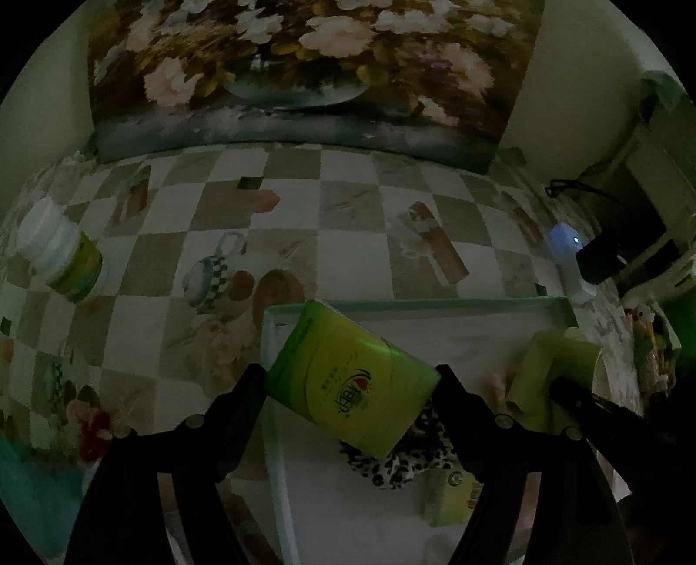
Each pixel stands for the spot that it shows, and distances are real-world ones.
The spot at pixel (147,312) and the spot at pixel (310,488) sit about 18.4cm from each other.
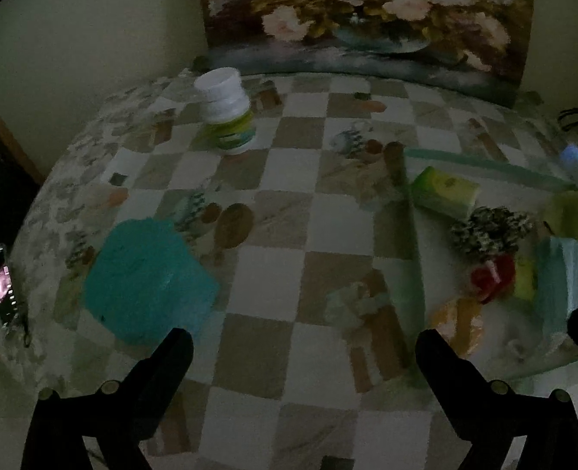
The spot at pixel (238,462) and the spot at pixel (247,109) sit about 35.1cm from each other.
